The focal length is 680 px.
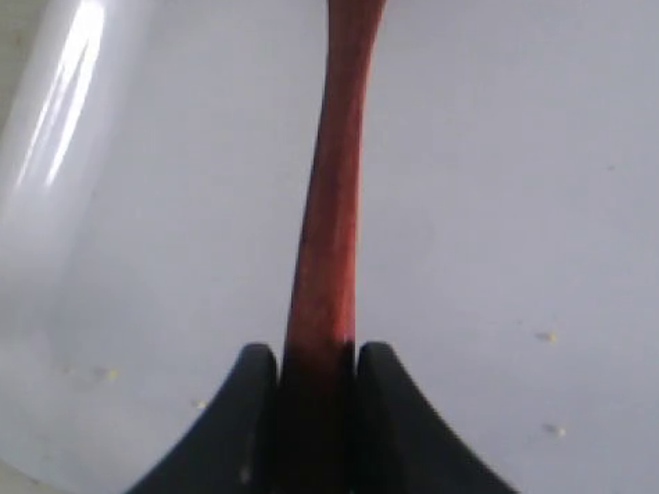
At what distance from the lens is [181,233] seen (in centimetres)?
15.8

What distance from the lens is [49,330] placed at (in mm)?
159

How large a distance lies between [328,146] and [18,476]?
0.357 feet

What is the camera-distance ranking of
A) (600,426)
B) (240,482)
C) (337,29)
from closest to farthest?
(240,482), (337,29), (600,426)

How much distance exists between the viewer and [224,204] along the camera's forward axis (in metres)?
0.158

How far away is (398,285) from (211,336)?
0.044m

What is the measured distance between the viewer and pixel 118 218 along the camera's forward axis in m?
0.159

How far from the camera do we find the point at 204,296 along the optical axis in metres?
0.158

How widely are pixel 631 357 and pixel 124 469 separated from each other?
114 millimetres

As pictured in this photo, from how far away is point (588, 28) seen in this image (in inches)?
6.07

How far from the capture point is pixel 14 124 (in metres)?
0.159

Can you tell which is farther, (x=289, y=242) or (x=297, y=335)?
(x=289, y=242)

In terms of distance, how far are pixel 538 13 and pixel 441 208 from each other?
50 millimetres

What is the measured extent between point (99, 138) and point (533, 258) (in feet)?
0.338

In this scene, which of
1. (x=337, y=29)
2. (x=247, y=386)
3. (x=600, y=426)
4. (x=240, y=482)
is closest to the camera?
(x=240, y=482)

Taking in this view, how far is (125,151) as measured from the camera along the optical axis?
159 millimetres

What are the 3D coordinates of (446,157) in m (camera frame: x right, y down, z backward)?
(0.027, -0.020, -0.155)

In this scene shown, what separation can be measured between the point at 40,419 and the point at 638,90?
15.2 centimetres

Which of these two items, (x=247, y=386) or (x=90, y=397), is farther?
(x=90, y=397)

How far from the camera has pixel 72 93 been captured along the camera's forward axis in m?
0.154

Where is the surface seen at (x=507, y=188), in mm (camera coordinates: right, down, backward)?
(40, -13, -155)

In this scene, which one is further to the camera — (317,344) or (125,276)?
(125,276)

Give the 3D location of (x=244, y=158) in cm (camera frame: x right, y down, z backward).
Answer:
(-2.0, -2.1, -15.8)
